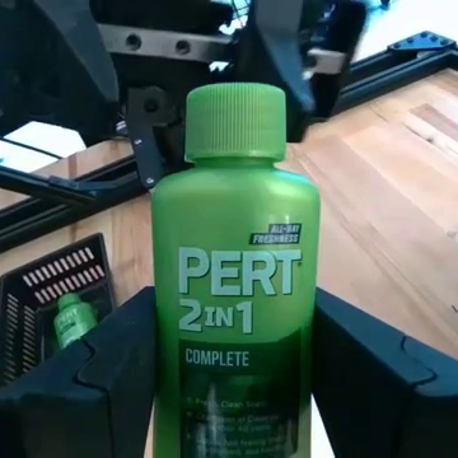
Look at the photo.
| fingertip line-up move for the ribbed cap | left: 0.003 m and up: 0.047 m |
